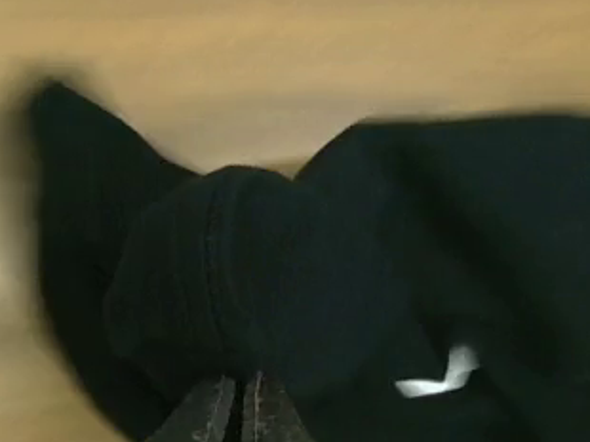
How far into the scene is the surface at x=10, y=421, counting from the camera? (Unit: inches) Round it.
10
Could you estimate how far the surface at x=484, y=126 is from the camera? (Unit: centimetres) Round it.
32
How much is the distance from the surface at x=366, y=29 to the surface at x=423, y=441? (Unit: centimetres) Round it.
17
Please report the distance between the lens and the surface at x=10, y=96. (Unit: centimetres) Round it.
27
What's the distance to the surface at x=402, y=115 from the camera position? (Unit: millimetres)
313
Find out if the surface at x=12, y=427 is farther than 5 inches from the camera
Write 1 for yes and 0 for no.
1
